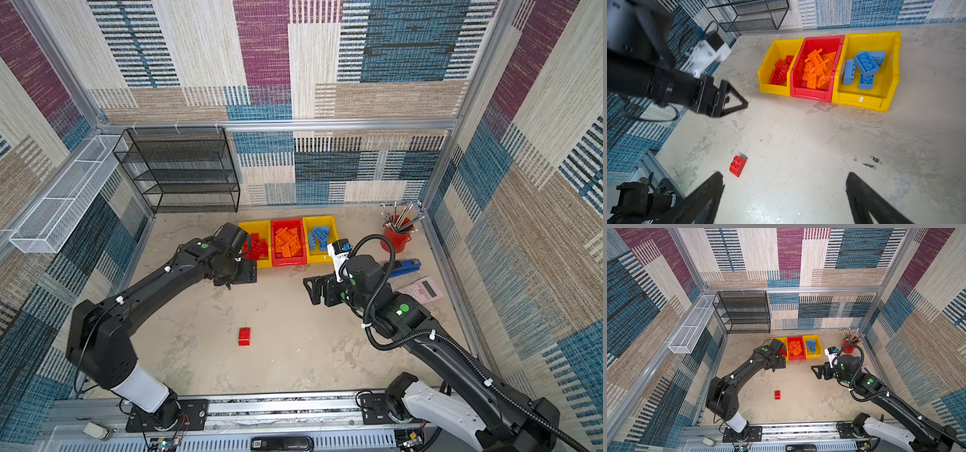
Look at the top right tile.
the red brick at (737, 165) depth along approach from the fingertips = 19cm.
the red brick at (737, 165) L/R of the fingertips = Left.
